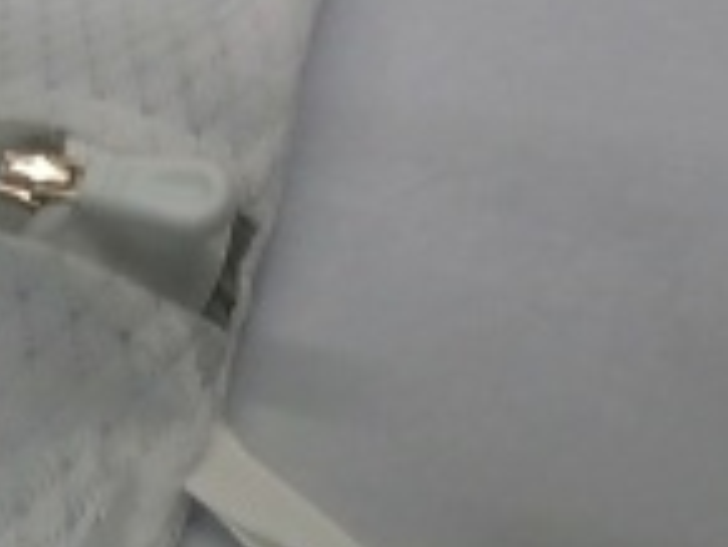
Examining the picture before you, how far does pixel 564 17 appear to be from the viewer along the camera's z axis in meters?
0.181

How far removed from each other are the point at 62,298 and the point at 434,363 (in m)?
0.052

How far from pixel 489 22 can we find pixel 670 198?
44 mm

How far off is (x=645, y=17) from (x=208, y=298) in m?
0.088

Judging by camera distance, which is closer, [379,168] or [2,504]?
[2,504]

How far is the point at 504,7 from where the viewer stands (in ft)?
0.599

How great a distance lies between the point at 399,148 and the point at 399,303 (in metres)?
0.027

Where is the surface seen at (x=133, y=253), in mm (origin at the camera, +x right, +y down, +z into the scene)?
(-32, -3, 150)

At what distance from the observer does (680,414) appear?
0.470 ft

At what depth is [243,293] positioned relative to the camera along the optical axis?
0.153 metres

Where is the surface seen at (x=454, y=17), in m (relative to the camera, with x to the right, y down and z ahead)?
(0.015, -0.043, 0.182)

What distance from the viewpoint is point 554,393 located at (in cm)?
14.5

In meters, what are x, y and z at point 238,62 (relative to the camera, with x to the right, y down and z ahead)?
(-0.021, -0.035, 0.176)

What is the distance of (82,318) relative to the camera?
0.150m

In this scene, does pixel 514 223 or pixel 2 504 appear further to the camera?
pixel 514 223

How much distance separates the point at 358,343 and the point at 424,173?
0.100 ft

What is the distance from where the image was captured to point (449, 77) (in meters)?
0.175

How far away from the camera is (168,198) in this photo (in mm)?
147

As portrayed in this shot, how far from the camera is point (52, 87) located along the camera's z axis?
0.570 ft

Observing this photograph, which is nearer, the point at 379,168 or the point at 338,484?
the point at 338,484

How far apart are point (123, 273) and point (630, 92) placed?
8.3cm
